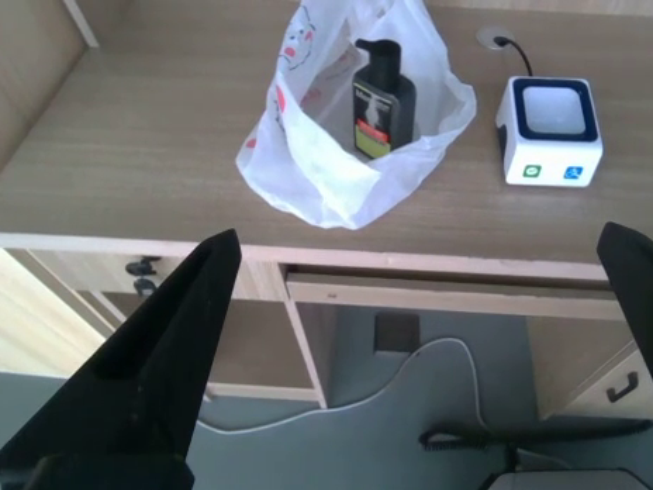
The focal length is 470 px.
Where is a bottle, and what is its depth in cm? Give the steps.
Pixel: (382, 86)
Edge pixels: (353, 99), (415, 99)
Size in pixels = 415 - 353 = 62 px
True size ≈ 6.2 cm
Depth = focal length × true size / size in pixels = 470 × 6.2 / 62 = 47.0 cm
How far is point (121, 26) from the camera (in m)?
0.677
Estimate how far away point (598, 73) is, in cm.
62.6
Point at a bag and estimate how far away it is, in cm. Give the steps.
Pixel: (338, 189)
Edge pixels: (274, 76), (448, 144)
Size in pixels = √((448 - 274)² + (144 - 76)²) = 187 px
True size ≈ 17.2 cm
Depth = focal length × true size / size in pixels = 470 × 17.2 / 187 = 43.2 cm
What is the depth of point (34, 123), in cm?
57.9
